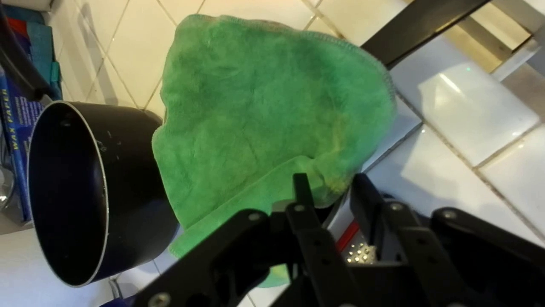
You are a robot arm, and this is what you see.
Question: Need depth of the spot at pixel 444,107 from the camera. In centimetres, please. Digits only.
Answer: 19

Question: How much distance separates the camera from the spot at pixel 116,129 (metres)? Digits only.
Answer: 0.29

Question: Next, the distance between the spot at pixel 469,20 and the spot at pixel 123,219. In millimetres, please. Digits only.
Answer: 357

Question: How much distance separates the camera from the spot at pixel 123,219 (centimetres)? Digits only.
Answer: 28

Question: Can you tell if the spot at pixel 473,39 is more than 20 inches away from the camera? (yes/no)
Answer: no

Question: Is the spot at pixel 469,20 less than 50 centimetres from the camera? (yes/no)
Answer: yes

